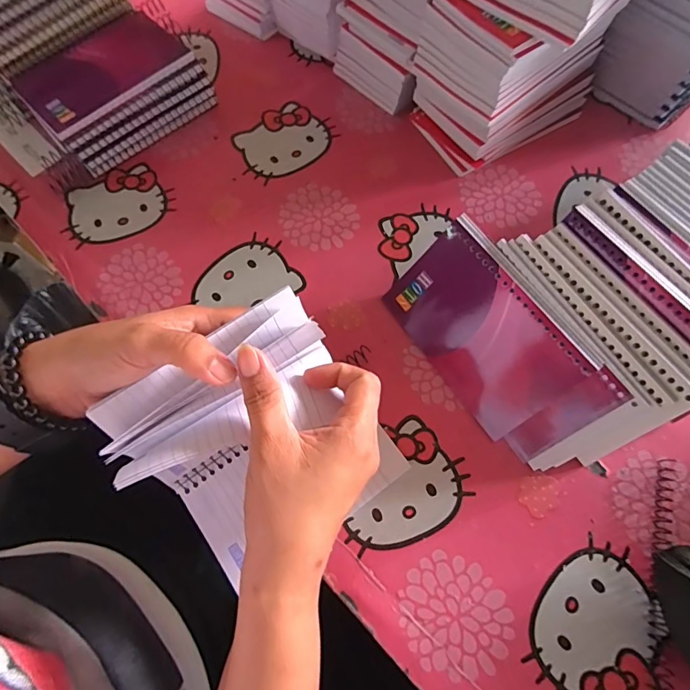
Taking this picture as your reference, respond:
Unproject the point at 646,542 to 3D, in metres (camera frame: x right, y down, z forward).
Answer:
(0.187, 0.122, 0.277)

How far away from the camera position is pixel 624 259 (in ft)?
0.894

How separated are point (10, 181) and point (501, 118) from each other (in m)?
0.416

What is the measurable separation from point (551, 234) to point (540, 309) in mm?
52

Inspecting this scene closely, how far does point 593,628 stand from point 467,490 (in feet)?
0.331

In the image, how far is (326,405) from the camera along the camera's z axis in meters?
0.270

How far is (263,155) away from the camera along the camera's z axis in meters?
0.391

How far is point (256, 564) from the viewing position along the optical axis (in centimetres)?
21.4

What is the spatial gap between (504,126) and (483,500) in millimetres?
279

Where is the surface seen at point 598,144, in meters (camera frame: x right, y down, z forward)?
(0.224, -0.177, 0.387)

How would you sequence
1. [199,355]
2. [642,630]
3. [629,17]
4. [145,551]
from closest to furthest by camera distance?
[199,355], [642,630], [629,17], [145,551]

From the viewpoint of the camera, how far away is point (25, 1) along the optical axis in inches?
14.08

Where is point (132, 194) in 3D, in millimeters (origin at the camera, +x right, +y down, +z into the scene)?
(-183, -129, 383)

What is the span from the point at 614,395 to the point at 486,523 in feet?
0.363

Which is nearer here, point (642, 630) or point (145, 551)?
point (642, 630)

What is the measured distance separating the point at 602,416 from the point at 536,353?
2.04 inches

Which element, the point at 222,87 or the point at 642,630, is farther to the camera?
the point at 222,87

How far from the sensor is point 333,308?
340 millimetres

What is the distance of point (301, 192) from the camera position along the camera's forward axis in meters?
0.377

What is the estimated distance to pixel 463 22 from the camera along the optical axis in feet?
0.976

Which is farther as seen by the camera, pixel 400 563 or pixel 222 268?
pixel 222 268

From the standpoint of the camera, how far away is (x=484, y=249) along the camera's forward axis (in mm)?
292

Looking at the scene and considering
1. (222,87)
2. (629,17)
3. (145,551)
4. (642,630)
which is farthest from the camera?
(145,551)
